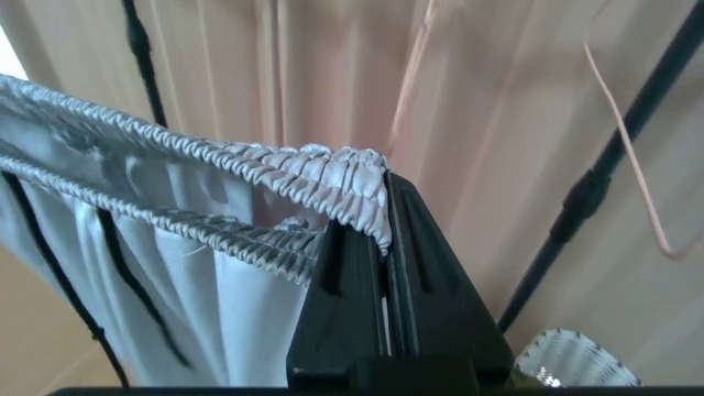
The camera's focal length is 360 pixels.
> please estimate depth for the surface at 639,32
0.516 m or so.
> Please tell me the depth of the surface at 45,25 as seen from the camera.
It's about 0.944 m away.
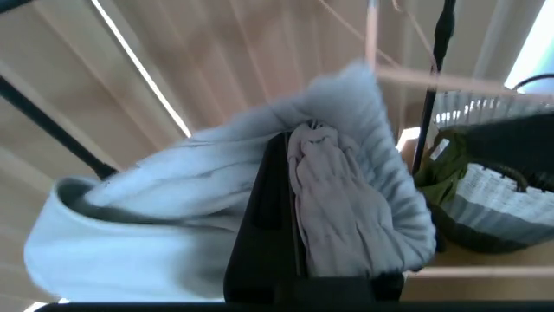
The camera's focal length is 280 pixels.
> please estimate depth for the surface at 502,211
0.743 m or so.
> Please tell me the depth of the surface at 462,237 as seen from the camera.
It's about 0.939 m away.
